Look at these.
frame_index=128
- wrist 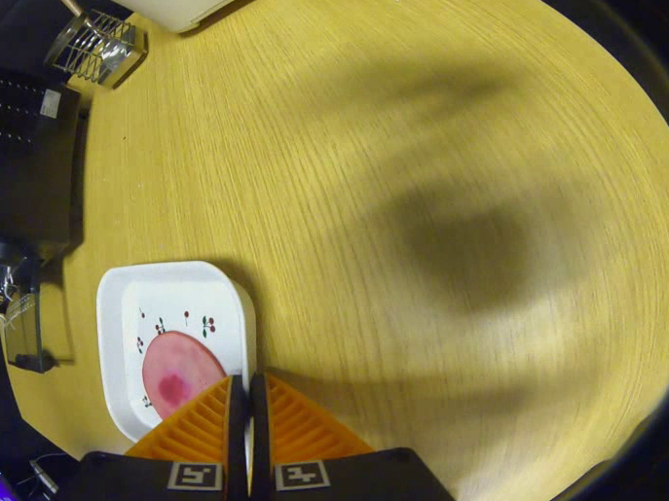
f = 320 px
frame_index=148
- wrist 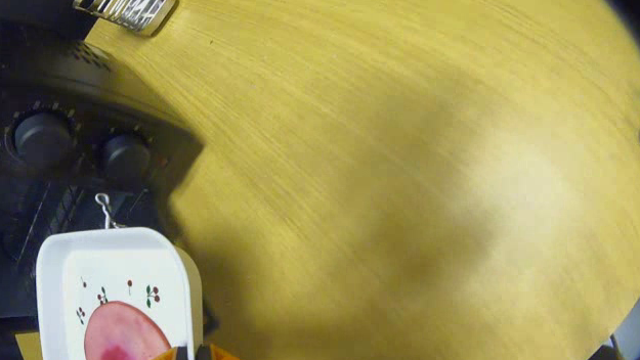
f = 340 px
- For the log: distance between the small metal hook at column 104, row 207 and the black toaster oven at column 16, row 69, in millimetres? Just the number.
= 143
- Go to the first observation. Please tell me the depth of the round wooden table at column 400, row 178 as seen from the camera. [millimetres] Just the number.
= 144
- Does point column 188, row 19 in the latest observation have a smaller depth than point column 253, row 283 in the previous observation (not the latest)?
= no
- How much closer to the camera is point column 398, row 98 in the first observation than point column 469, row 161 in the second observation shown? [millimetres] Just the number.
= 60
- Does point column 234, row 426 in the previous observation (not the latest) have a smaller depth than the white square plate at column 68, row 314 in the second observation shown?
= yes
